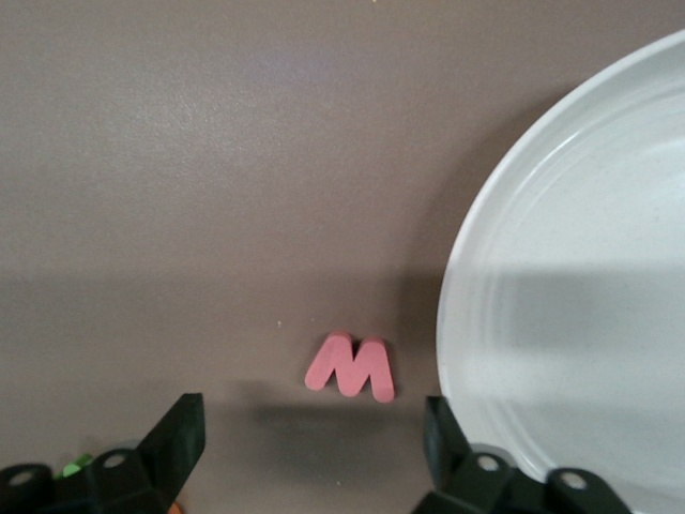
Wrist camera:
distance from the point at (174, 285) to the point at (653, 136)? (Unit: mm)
about 189 mm
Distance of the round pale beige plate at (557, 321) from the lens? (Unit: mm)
about 156 mm
